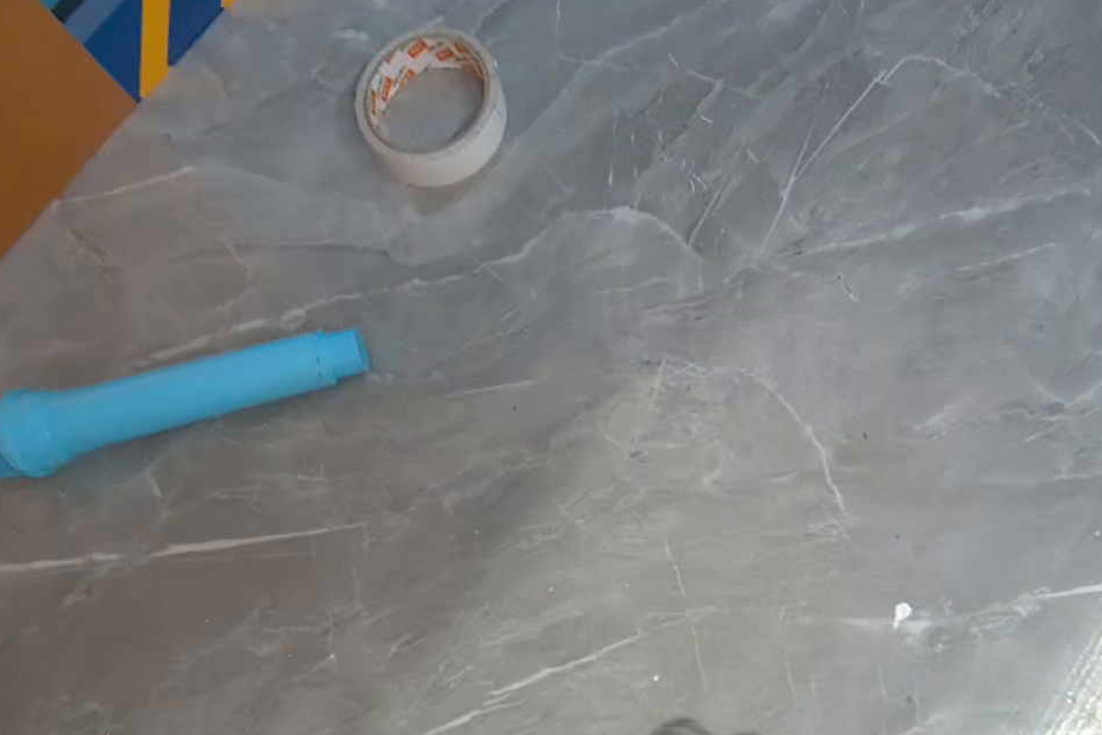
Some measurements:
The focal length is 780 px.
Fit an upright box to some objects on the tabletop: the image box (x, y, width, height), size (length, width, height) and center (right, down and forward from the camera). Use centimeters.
1. white tape roll: [355, 30, 152, 157], [9.8, 9.0, 2.1], [-7.3, -14.6, 51.9] cm

